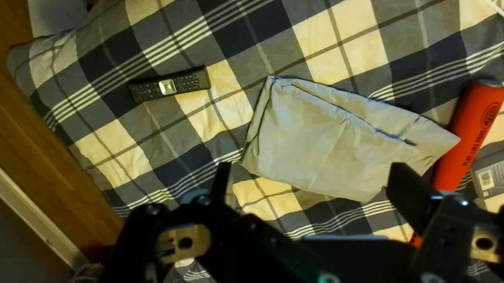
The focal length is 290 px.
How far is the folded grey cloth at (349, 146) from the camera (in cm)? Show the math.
Real size ≈ 26.1 cm
Opposite edges: (334, 197), (365, 97)
Apparent size = √((365 − 334)² + (197 − 97)²) = 105 px
Distance from the camera = focal length × real size ÷ apparent size = 290 × 26.1 ÷ 105 = 72.1 cm
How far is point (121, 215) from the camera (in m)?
0.856
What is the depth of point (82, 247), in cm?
191.2
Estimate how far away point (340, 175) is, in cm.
72.3
